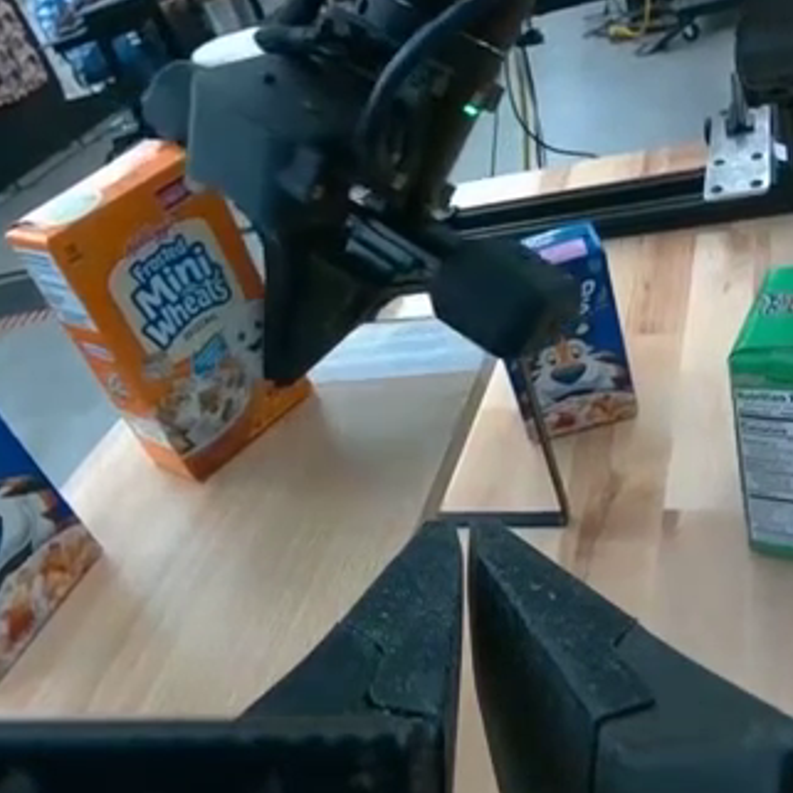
Is the orange box near (127,245) thinner than 0.04 metres across?
[A] Yes
[B] No
Answer: B
Left or right: in which direction does the orange box near (127,245) need to move to be horizontally centred, with the camera kept still?
[A] left
[B] right
Answer: B
